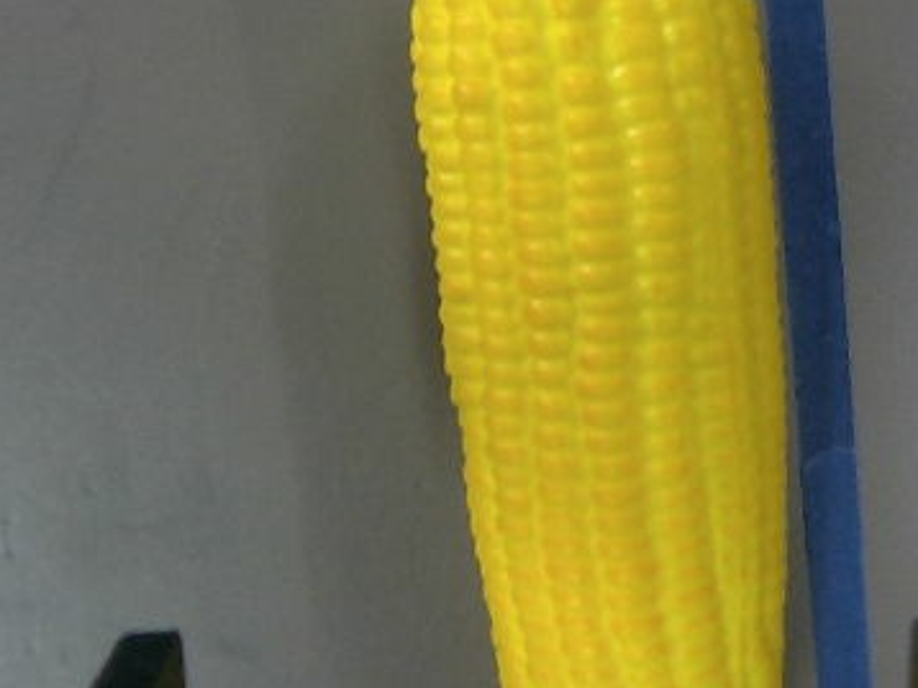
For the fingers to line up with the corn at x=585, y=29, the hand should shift 0.2 in right.
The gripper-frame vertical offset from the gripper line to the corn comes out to 3.3 in up.
